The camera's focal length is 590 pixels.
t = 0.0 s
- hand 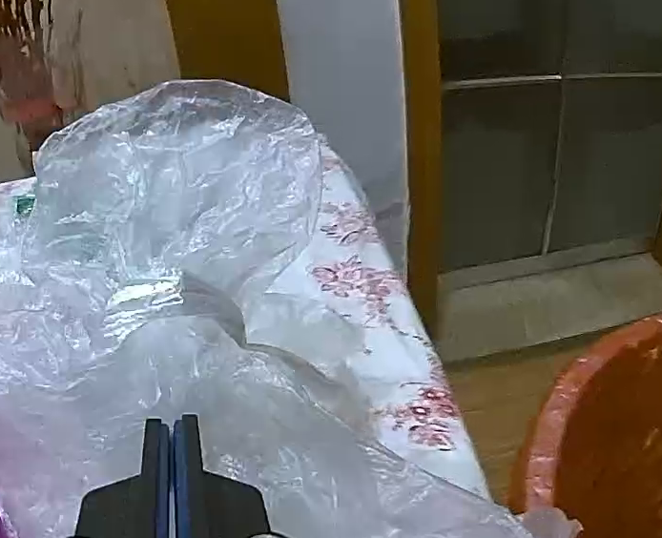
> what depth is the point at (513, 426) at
I'd estimate 1.21 m.
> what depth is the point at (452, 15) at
Close to 1.20 m.
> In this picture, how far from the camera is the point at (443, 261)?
Around 1.55 m.
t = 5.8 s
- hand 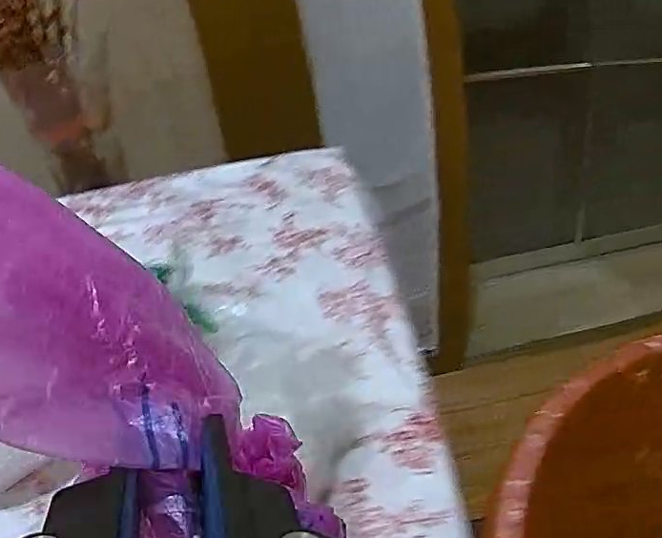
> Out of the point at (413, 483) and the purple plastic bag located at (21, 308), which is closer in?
The purple plastic bag located at (21, 308) sits closer.
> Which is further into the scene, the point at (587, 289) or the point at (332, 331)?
The point at (587, 289) lies farther out.
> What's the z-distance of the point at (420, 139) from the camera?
1.01 m.
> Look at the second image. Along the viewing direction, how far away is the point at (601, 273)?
It's 1.55 m away.
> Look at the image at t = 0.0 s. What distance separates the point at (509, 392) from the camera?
The point at (509, 392) sits about 1.29 m away.
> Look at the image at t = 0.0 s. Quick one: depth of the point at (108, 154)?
Estimated at 0.16 m.
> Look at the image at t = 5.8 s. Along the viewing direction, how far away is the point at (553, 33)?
Depth: 1.24 m.
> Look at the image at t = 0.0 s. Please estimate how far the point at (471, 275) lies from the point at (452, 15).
I get 0.69 m.
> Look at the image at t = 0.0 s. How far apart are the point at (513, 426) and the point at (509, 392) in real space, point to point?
That's roughly 0.10 m.
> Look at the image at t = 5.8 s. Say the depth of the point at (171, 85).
Looks like 0.88 m.
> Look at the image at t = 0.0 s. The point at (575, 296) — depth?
About 1.54 m.
